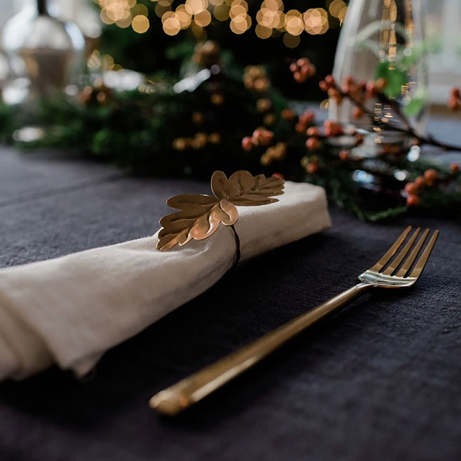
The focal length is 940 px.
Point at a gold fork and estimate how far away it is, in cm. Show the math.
Location: (299, 325)
Endpoints: (155, 410), (437, 235)
Apparent span = √((437 − 155)² + (410 − 235)²) = 332 px
True span ≈ 16.0 cm
Depth = focal length × true span ÷ apparent span = 940 × 16.0 ÷ 332 = 45.3 cm
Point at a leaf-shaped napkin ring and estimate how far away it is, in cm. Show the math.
Location: (215, 208)
Endpoints: (156, 243), (277, 177)
Apparent span = √((277 − 156)² + (243 − 177)²) = 138 px
True span ≈ 7.9 cm
Depth = focal length × true span ÷ apparent span = 940 × 7.9 ÷ 138 = 53.8 cm
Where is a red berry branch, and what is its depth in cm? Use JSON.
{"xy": [400, 120], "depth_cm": 72.9}
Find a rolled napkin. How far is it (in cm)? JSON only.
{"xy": [106, 292], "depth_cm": 46.4}
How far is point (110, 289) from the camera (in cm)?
46.6
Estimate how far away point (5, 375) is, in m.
0.433
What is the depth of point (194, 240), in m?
0.529
